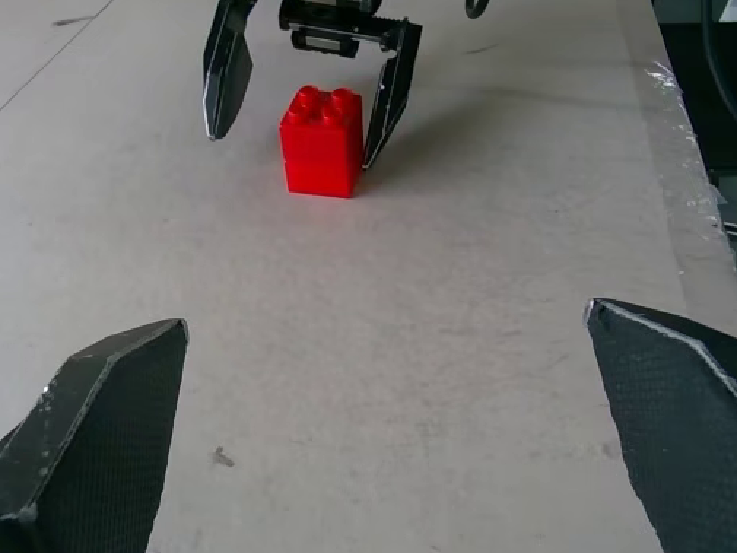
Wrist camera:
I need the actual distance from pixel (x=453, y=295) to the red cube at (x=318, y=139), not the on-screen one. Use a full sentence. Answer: The segment joining pixel (x=453, y=295) and the red cube at (x=318, y=139) has a length of 0.088m.
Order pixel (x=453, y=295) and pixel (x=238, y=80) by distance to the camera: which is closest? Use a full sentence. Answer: Looking at pixel (x=453, y=295) and pixel (x=238, y=80), what sits nearer the lens is pixel (x=453, y=295).
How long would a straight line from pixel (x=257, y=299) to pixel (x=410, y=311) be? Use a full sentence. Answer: The Euclidean distance from pixel (x=257, y=299) to pixel (x=410, y=311) measures 0.060m.
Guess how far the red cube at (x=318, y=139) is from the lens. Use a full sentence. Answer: The distance from the camera to the red cube at (x=318, y=139) is 0.248m.
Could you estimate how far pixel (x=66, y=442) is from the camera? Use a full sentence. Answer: The distance from the camera to pixel (x=66, y=442) comes out to 0.060m.
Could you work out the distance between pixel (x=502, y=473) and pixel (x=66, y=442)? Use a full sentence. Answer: Measured in 3D, the distance from pixel (x=502, y=473) to pixel (x=66, y=442) is 0.143m.
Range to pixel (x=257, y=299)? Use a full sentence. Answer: From the lens, pixel (x=257, y=299) is about 0.227m away.
